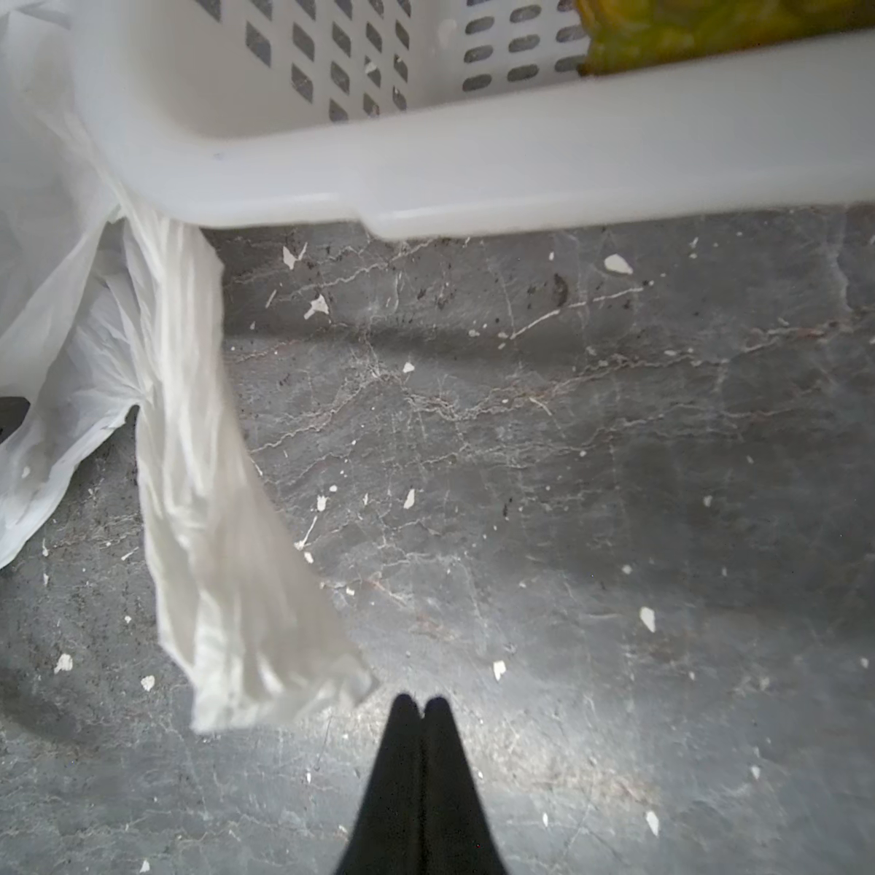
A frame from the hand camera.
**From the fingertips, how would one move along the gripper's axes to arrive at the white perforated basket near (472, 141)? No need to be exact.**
1 cm to the right; 9 cm up; 2 cm forward

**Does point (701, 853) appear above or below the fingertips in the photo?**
below

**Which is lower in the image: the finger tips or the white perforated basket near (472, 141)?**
the finger tips

